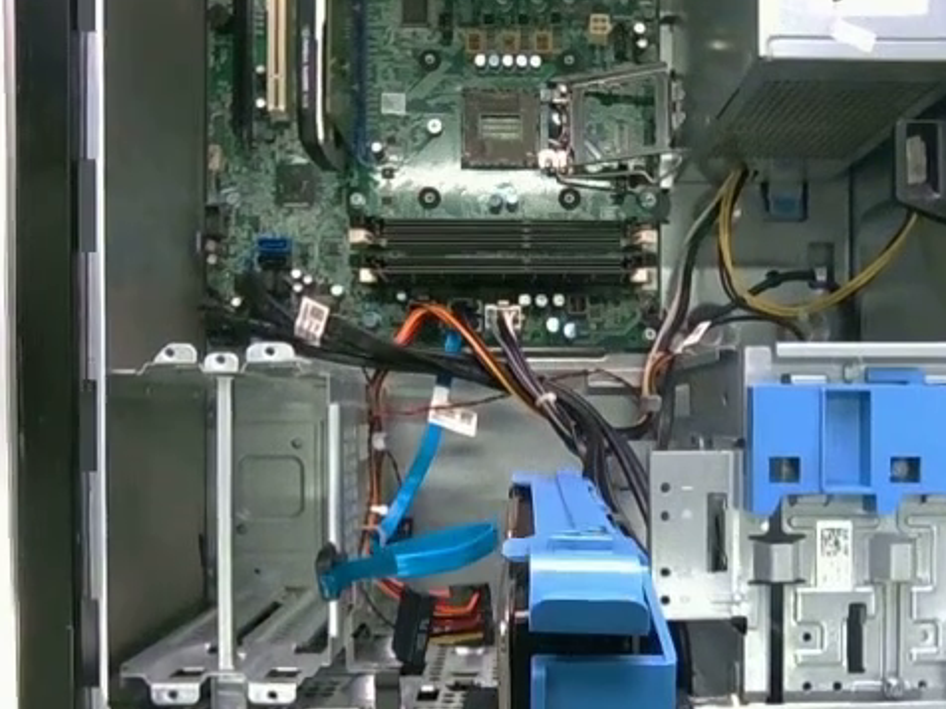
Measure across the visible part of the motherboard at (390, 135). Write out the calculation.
True span ≈ 24.4 cm
Endpoints: (210, 131), (671, 143)
Span in the image = √((671 - 210)² + (143 - 131)²) = 461 px
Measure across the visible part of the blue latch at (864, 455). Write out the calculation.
True span ≈ 4.1 cm
Endpoints: (863, 384), (865, 501)
Span in the image = √((865 - 863)² + (501 - 384)²) = 117 px
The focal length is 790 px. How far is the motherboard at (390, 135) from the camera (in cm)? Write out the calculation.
Depth = focal length × true span / span in the image = 790 × 24.4 / 461 = 41.8 cm
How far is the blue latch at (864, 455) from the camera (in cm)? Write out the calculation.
Depth = focal length × true span / span in the image = 790 × 4.1 / 117 = 27.7 cm
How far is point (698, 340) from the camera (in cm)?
34.5
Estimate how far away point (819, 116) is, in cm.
33.9
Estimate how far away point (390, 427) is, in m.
0.388
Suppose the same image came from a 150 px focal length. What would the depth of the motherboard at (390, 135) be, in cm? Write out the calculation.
Depth = focal length × true span / span in the image = 150 × 24.4 / 461 = 7.9 cm
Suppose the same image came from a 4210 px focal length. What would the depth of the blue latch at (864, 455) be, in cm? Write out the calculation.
Depth = focal length × true span / span in the image = 4210 × 4.1 / 117 = 147.5 cm
